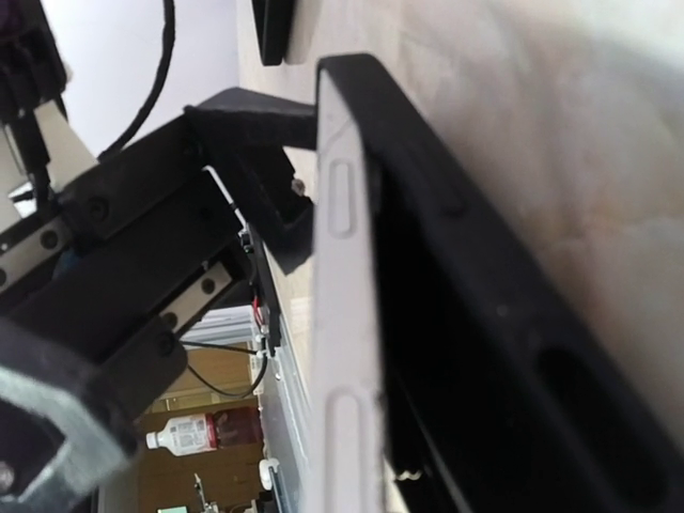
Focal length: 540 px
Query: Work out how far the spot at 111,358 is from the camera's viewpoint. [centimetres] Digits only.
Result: 14.8
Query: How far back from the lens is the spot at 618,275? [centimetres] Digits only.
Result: 7.1
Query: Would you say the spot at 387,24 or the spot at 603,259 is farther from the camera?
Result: spot at 387,24
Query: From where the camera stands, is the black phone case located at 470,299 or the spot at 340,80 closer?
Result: black phone case located at 470,299
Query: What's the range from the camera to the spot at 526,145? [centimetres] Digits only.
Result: 9.0
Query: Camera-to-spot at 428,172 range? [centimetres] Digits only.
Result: 7.9
